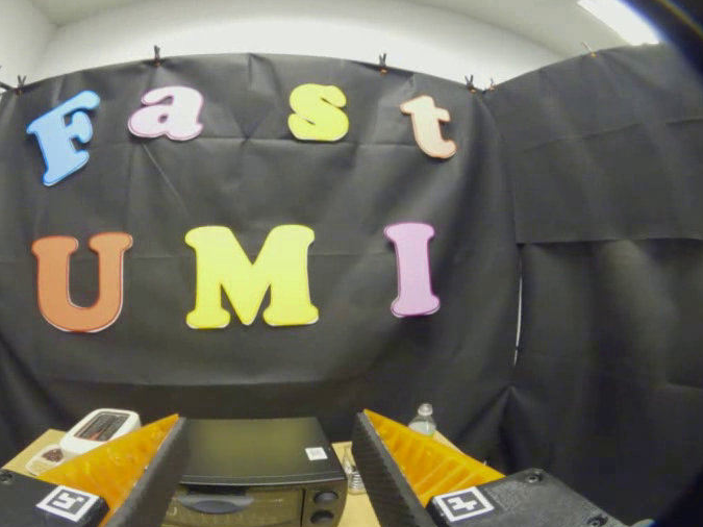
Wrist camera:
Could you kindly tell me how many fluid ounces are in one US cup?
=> There are eight fluid ounces in one US cup.
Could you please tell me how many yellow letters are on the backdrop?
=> There are two yellow letters on the backdrop.
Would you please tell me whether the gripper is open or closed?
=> The gripper is open.
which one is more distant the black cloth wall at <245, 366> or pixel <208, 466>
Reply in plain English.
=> That would be the black cloth wall at <245, 366>.
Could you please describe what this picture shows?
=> Two orange gripper fingers with black edges are in front of a dark oven-like appliance, with a black cloth behind it displaying colorful letters that spell "Fast UMI".
